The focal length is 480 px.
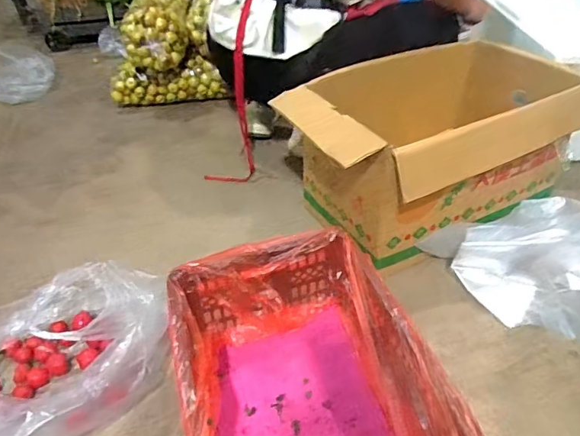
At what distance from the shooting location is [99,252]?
1055mm

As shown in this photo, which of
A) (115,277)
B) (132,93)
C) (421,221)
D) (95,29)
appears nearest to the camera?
(115,277)

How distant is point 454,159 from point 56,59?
1801 mm

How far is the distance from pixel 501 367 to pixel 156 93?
1384mm

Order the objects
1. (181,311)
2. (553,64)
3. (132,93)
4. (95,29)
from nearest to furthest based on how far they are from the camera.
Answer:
(181,311), (553,64), (132,93), (95,29)

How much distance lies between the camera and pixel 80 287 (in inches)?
36.40

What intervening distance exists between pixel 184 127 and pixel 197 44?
0.922 ft

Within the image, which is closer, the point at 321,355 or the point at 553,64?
the point at 321,355

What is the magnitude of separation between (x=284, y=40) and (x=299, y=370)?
71.2cm

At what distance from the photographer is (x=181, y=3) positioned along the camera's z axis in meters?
1.788

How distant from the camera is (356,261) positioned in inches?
28.99

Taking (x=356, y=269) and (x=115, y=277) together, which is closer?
(x=356, y=269)

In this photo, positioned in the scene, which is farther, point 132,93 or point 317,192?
point 132,93

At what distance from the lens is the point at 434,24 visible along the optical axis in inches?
47.90

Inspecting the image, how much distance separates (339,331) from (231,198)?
56.2cm

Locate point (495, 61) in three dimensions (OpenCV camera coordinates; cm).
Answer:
(48.5, -36.8, 110.9)

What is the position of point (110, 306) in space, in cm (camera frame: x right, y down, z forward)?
(-31.0, 15.3, 83.1)

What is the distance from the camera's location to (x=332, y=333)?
2.651 ft

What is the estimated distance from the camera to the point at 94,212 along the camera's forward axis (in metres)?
1.153

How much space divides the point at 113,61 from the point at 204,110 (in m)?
0.862

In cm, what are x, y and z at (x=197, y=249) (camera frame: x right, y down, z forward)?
(-21.1, 7.1, 108.5)

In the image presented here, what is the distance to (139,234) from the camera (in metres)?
1.099

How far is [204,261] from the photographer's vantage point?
74.1cm
